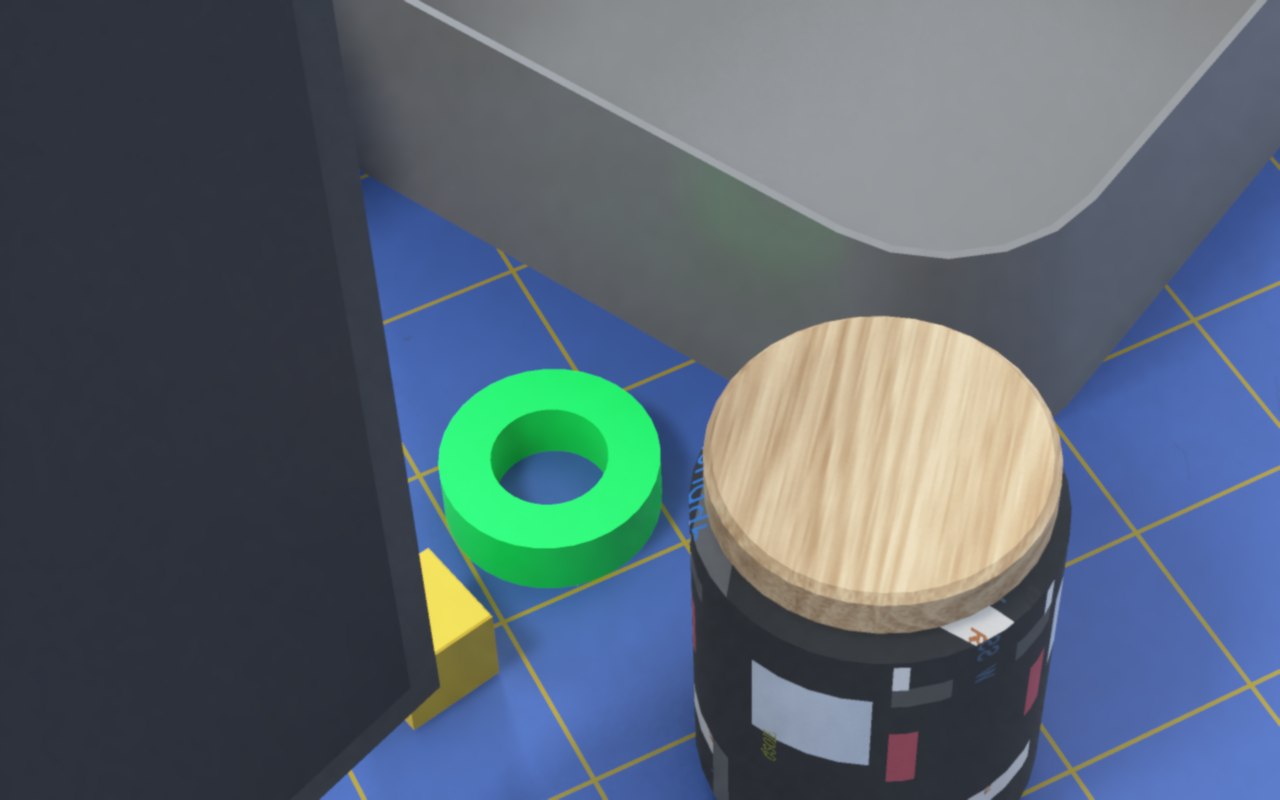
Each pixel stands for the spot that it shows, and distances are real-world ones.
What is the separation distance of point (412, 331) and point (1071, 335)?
189mm

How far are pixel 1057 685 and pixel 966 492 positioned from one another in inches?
5.18

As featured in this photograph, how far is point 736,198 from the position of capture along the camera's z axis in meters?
0.76

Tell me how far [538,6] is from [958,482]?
317 millimetres

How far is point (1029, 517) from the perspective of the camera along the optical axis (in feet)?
2.11

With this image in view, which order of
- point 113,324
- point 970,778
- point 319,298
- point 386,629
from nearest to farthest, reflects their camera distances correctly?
point 113,324
point 319,298
point 386,629
point 970,778

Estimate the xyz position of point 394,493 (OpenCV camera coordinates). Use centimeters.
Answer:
(-5.2, 2.0, 61.6)

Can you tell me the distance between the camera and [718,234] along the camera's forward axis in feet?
2.56

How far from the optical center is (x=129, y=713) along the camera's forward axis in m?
0.58

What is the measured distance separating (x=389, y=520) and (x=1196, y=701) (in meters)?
0.25

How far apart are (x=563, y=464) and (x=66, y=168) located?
0.35m

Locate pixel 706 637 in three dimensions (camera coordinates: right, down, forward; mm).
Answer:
(16, 56, 686)

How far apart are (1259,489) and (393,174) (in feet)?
0.88

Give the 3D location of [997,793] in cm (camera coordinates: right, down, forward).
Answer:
(8.7, 9.6, 71.4)

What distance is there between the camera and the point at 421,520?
80.0 cm

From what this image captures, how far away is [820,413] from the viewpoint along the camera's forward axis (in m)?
0.66

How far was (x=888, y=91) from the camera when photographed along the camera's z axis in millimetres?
888

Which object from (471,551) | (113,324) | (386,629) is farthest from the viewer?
(471,551)

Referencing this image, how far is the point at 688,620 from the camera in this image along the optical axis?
778 mm

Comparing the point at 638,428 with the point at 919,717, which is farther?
the point at 638,428

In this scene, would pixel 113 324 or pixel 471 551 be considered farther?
pixel 471 551

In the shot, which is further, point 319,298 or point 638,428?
point 638,428

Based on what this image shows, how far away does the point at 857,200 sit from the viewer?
0.86 m
